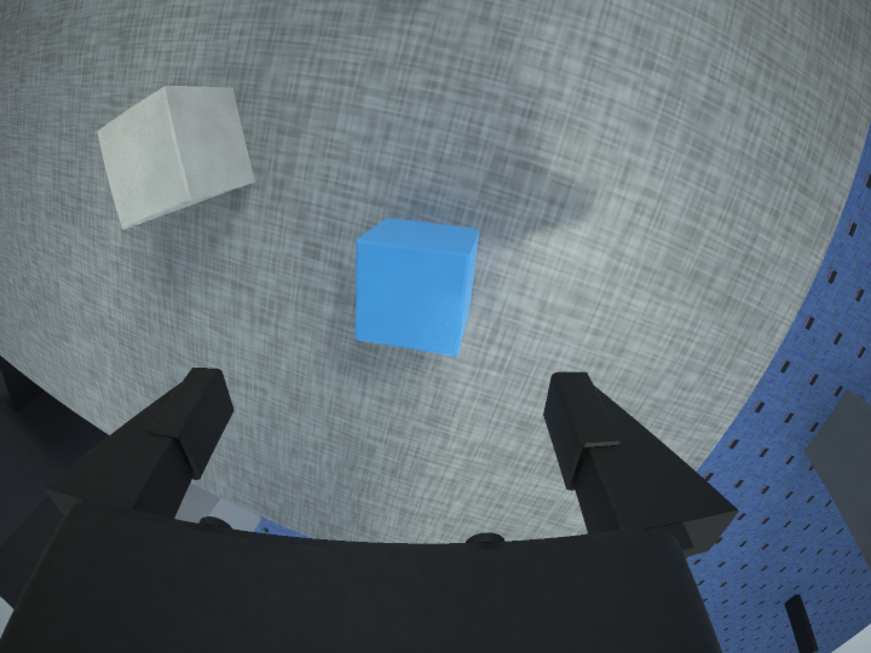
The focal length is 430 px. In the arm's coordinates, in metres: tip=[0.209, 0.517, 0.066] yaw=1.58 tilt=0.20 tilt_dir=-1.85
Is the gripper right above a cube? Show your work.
Cube: at (415, 284)
Where the gripper would land: (430, 299)
Error right in the image ≈ -0.005 m
Error up in the image ≈ 0.005 m
Image right, in the arm's axes = (cos(yaw), sin(yaw)) = (cos(1.58), sin(1.58)) = (-0.009, 1.000)
Image up, in the arm's axes = (-sin(yaw), cos(yaw)) = (-1.000, -0.009)
Move = error right · image right + error up · image up = -0.005 · (-0.009, 1.000) + 0.005 · (-1.000, -0.009) = (-0.005, -0.005) m
Goal = tip + move = (0.209, 0.517) + (-0.005, -0.005) = (0.204, 0.512) m
Distance to move = √((-0.005)² + (-0.005)²) = 0.007 m
Lined up (within 0.02 m)? 0.007 < 0.02, so yes
